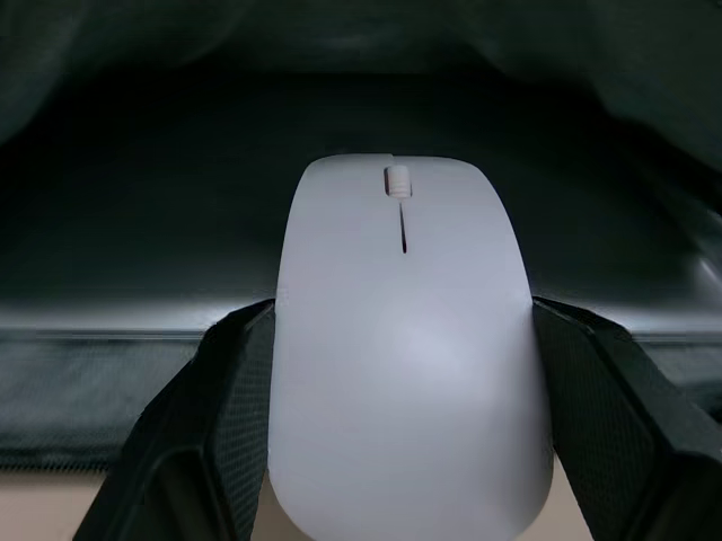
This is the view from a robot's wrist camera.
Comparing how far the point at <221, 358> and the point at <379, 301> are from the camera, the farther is the point at <379, 301>.
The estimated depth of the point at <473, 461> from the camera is 7.8 centimetres.
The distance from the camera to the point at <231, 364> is 6.9 centimetres.
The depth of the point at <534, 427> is 8.2 centimetres.
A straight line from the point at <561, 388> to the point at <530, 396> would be 0.6 centimetres long.
